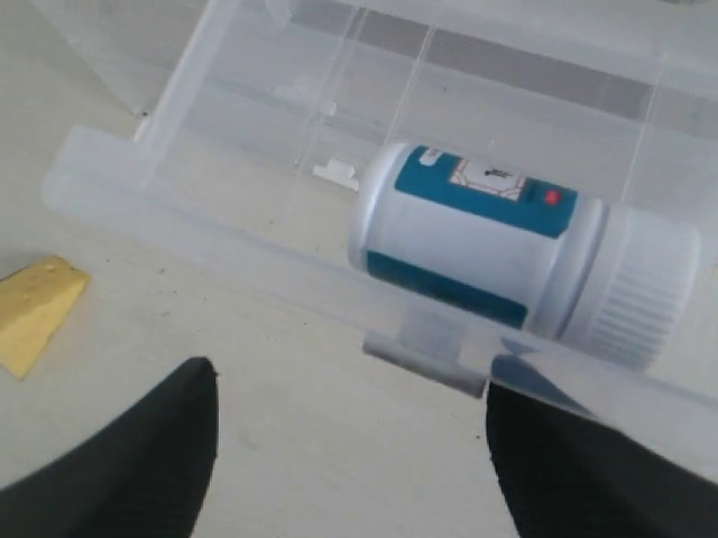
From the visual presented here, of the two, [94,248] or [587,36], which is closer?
[587,36]

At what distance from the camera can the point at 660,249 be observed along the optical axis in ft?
0.292

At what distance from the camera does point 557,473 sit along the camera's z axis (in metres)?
0.092

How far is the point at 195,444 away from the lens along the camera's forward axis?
0.112 m

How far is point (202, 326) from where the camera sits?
1.083 ft

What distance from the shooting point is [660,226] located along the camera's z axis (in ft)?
0.300

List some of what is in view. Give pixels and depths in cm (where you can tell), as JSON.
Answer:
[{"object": "bottle", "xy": [494, 252], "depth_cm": 9.3}, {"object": "small white clip handle", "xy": [420, 359]}]

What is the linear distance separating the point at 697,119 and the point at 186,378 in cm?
16.5

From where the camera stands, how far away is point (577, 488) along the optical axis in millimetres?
85

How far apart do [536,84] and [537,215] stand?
110mm

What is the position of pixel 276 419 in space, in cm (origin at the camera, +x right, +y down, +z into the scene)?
(-4.4, 9.5, 30.2)

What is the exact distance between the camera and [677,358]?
27.9cm

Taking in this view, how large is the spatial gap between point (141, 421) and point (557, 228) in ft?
0.242

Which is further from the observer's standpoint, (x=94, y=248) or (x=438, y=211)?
(x=94, y=248)

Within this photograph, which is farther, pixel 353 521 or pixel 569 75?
pixel 353 521

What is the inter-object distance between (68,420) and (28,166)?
0.190 metres

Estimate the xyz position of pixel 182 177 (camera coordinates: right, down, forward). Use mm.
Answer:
(-118, -46, 373)

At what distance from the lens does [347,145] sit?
30.0 cm
